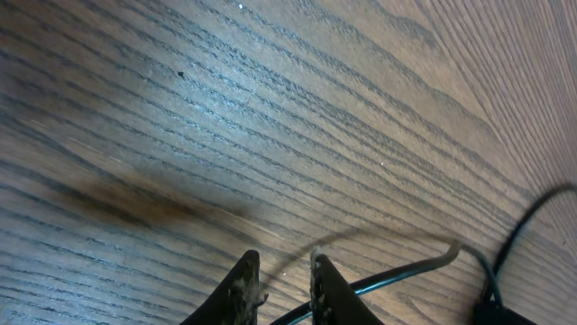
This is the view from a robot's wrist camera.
- Which of the spot at x=535, y=287 and the spot at x=444, y=243 is at the front, depth-wise?
- The spot at x=444, y=243
- What depth does the camera see the spot at x=327, y=94 at?
- Roughly 120 mm
- Work out how far the spot at x=225, y=209 is from the camera's viewpoint.
- Roughly 112 mm
